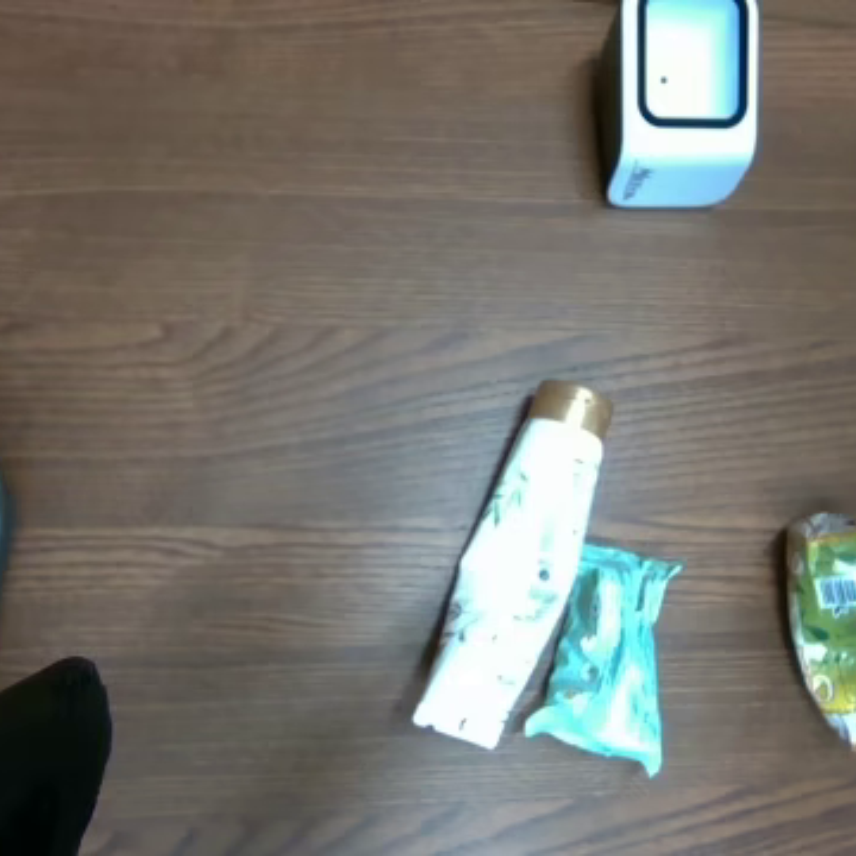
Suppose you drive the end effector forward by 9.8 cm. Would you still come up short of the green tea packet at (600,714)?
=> Yes.
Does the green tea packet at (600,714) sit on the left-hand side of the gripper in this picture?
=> No.
